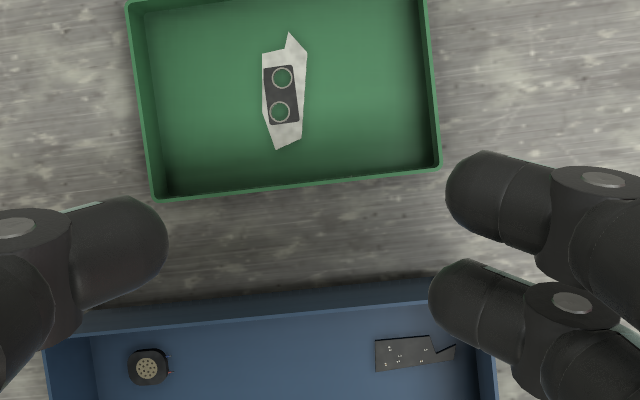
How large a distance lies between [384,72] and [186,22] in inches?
3.74

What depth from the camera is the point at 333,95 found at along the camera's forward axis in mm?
267

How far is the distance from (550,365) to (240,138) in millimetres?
183

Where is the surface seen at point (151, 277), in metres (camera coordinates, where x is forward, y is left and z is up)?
(0.143, 0.042, -0.019)

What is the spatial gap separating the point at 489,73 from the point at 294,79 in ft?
0.292

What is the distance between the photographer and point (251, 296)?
0.276 metres

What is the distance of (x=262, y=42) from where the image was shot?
0.878 ft

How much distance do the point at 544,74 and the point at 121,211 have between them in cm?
20.2

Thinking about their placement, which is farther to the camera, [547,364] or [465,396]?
[465,396]

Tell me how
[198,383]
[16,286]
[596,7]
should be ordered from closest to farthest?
1. [16,286]
2. [596,7]
3. [198,383]

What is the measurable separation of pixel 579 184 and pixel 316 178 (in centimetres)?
16.1

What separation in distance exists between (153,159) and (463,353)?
17.0 cm

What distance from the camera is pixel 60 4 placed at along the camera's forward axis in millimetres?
275

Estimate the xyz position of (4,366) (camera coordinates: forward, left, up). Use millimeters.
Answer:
(102, 56, -29)

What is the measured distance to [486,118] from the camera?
0.868ft

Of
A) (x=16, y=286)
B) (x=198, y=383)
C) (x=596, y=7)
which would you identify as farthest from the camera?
(x=198, y=383)

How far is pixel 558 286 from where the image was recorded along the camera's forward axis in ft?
0.465

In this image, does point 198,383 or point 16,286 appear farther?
point 198,383

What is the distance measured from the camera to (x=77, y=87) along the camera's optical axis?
278 mm

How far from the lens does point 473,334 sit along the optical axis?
144 mm

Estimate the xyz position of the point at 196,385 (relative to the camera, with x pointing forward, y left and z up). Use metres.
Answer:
(0.285, 0.061, -0.091)

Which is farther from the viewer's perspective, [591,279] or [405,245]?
[405,245]

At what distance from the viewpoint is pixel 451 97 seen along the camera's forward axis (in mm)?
265
